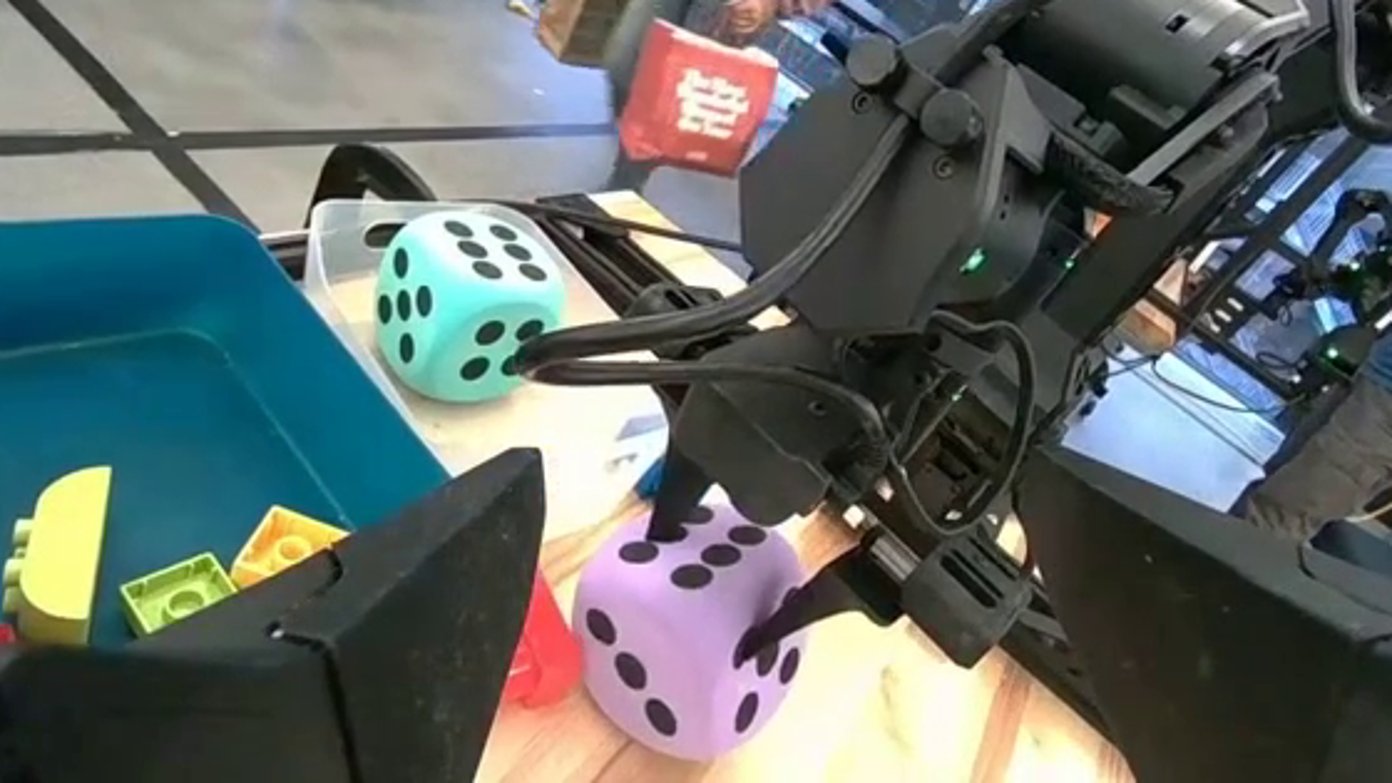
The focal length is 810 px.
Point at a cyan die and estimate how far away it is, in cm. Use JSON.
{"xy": [473, 277], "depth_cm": 41.7}
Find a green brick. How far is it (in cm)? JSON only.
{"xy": [175, 592], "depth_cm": 29.7}
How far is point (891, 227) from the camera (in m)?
0.190
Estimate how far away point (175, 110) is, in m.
2.029
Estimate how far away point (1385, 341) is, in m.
1.465
